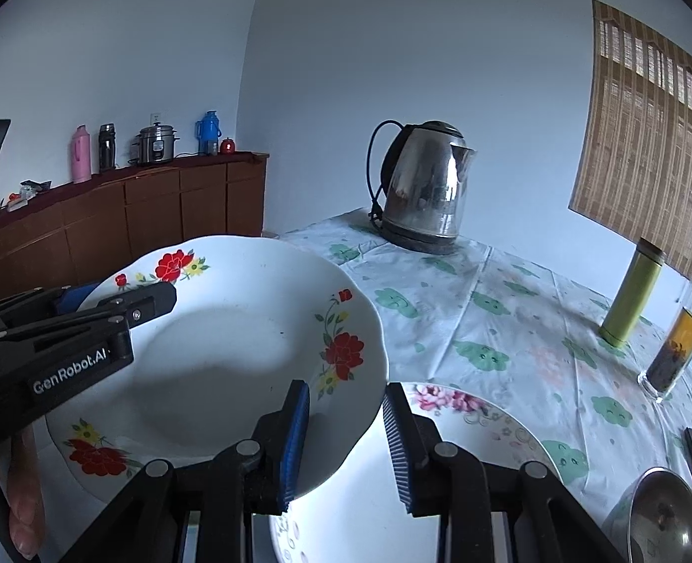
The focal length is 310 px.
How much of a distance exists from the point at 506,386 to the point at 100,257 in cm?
186.4

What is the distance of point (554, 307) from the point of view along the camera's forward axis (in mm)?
436

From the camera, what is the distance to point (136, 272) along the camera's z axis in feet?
0.535

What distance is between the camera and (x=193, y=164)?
5.559ft

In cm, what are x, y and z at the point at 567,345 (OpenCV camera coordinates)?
(30.4, 8.0, 33.3)

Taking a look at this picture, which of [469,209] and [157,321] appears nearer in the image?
[157,321]

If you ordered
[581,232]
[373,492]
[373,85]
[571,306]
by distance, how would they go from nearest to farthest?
1. [373,492]
2. [571,306]
3. [581,232]
4. [373,85]

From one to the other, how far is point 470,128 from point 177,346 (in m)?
1.790

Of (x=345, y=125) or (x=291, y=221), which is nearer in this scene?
(x=345, y=125)

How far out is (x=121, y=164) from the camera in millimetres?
1554

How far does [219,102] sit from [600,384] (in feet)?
9.026

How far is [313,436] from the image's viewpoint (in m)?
0.111

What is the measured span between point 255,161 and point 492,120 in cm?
166.5

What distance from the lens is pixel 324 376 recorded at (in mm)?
137

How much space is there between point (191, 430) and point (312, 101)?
222.3 centimetres

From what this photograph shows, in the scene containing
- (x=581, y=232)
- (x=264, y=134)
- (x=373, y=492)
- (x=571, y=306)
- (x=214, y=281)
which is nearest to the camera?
(x=373, y=492)

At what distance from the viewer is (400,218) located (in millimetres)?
562

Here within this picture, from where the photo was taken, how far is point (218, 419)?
0.404 feet

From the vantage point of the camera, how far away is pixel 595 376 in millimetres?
278

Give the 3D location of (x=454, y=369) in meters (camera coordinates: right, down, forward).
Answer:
(0.104, 0.082, 0.270)

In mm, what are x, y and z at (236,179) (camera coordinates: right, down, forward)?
(-789, -757, 2049)

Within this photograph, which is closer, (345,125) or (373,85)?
(373,85)

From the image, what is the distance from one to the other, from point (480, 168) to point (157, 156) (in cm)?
187.9
